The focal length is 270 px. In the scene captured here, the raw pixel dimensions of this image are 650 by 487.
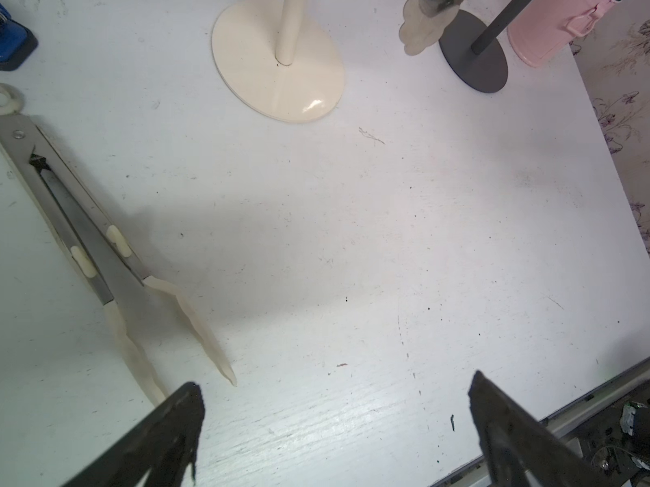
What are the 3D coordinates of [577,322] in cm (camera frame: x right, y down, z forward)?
(35.0, 10.2, 36.2)

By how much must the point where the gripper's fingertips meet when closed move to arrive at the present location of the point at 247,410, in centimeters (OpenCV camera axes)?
(-6.4, 7.1, 11.9)

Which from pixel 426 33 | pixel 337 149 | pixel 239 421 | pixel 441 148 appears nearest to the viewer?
pixel 426 33

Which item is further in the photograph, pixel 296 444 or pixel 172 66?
pixel 172 66

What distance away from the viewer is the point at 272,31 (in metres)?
0.292

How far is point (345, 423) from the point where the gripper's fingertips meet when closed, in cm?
17.0

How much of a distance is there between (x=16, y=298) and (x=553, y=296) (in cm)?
53.8

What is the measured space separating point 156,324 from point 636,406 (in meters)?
0.563

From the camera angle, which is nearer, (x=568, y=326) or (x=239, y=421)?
(x=239, y=421)

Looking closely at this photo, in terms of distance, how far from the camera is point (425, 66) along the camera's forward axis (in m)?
0.371

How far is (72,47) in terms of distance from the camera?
23.1 centimetres

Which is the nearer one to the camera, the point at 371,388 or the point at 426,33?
the point at 426,33

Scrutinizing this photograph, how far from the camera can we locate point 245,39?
0.280 m

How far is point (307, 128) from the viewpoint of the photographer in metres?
0.285

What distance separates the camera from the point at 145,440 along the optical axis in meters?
0.072

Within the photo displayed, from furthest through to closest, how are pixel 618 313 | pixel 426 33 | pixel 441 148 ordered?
pixel 618 313 > pixel 441 148 > pixel 426 33

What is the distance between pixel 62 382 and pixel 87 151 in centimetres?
15.4

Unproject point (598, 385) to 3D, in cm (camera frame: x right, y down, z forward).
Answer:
(36.7, 17.8, 34.9)

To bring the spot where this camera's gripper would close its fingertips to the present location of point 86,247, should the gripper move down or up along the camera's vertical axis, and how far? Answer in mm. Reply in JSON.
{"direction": "up", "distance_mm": 47}

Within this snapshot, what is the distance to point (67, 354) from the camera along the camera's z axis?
0.621ft

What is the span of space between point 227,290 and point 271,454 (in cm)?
12.3

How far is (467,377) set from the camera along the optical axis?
0.936 ft

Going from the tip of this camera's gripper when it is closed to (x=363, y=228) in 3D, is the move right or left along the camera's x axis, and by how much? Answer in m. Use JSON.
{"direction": "right", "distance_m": 0.036}

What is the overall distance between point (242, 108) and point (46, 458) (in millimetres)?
276

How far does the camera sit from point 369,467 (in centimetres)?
23.5

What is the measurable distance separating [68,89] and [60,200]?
88mm

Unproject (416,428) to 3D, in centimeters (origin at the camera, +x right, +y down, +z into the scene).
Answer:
(8.7, 16.3, 25.5)
